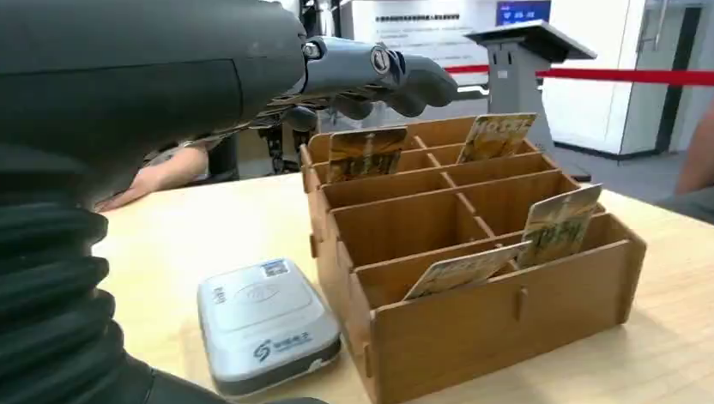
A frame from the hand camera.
Is the wooden divided box at (506, 297) nearer than 16 cm to the camera or not? Reply YES or NO.
NO
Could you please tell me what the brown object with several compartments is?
It is a divided box that looks like it is made of wood.
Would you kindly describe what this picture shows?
A black robotic hand reaches over a table holding a brown divided box with cards in it and a rounded grey and white device beside it.
is the surface at (472, 171) closer than 10 cm to the camera
Reply YES or NO.
NO
Check which of the surface at (493, 354) and the surface at (620, 59) is farther from the camera.
the surface at (620, 59)
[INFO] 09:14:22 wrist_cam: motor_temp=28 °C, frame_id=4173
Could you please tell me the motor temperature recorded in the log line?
28 °C
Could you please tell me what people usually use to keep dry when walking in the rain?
An umbrella or a raincoat
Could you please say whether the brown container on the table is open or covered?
Open at the top
